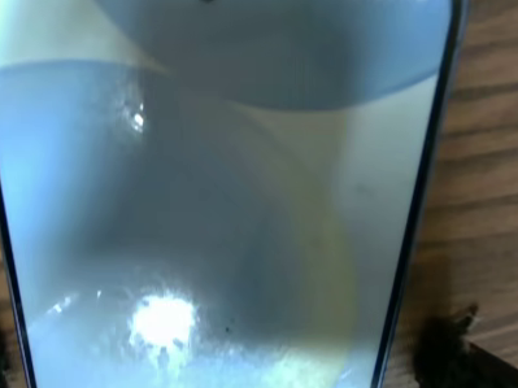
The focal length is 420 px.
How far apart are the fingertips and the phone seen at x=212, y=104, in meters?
about 0.057m
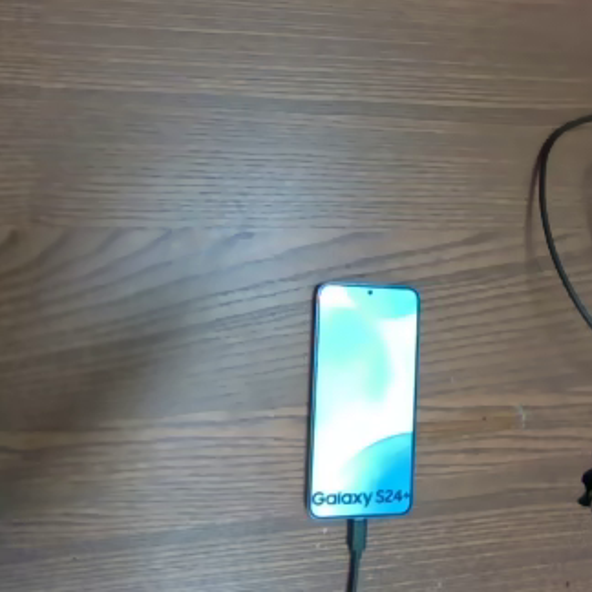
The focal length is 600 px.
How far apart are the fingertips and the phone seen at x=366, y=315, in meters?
about 0.318m
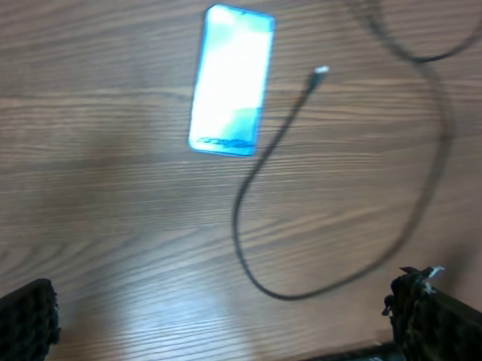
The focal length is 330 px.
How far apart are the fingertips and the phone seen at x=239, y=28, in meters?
about 0.329m
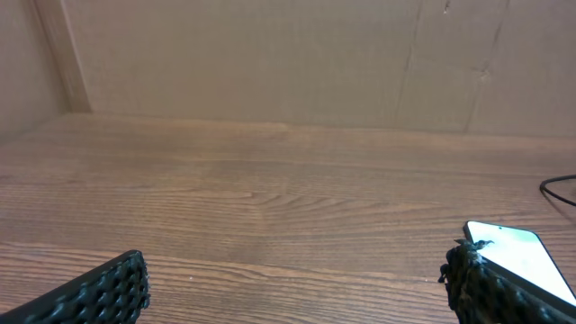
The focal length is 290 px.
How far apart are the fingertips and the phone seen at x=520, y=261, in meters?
about 0.325m
